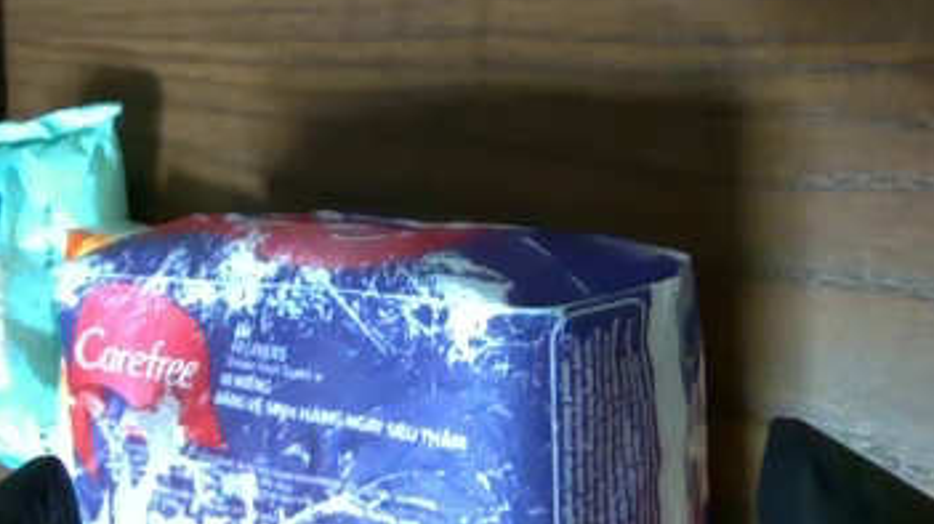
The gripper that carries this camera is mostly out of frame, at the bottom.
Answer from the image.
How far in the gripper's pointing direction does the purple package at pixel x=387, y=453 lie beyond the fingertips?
around 32 mm
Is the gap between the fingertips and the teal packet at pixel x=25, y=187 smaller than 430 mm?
yes
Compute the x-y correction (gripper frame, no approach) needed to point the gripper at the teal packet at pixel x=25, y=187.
left: 108 mm, down: 31 mm
